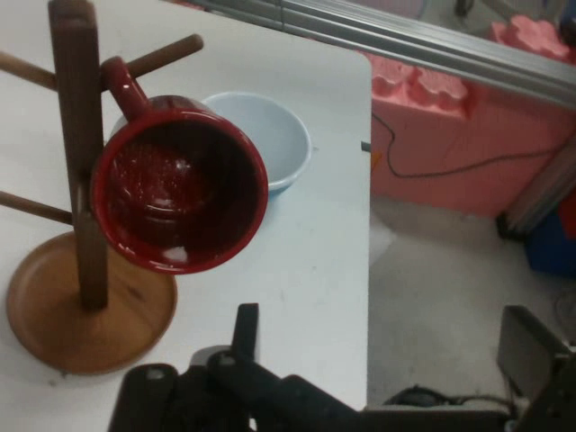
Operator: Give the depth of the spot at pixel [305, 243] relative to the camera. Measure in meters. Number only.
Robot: 0.6
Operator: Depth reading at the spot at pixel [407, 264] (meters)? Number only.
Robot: 1.3
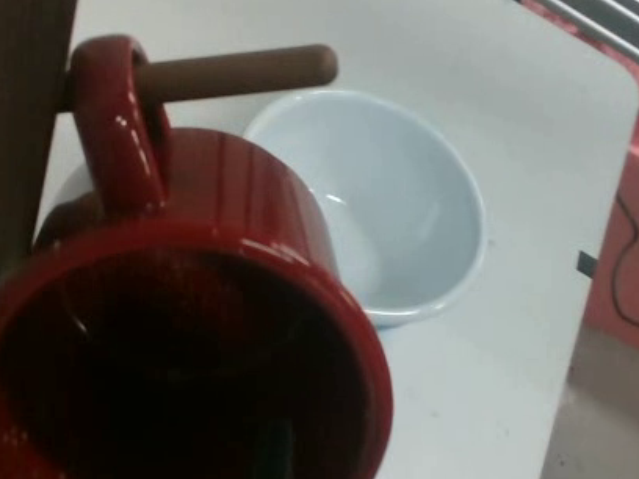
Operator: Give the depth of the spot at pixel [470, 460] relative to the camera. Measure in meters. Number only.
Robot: 0.5
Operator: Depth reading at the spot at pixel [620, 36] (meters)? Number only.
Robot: 0.9
